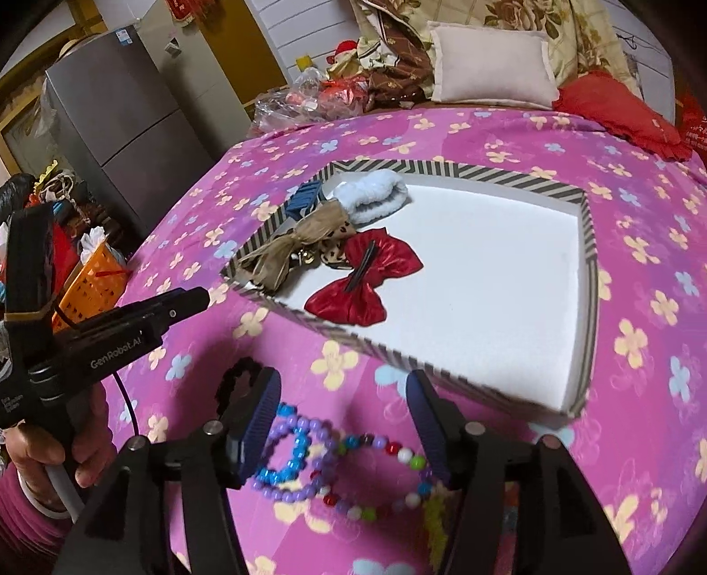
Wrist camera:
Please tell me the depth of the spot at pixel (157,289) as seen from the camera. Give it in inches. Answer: 15.3 inches.
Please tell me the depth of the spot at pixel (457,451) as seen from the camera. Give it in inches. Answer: 2.7 inches.
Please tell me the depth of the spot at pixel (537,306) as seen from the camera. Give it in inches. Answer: 7.0 inches.
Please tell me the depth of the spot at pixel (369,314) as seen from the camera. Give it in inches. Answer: 8.4 inches.
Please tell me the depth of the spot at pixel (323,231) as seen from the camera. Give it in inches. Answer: 10.1 inches.
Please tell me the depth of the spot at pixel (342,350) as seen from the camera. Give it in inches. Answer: 8.3 inches.
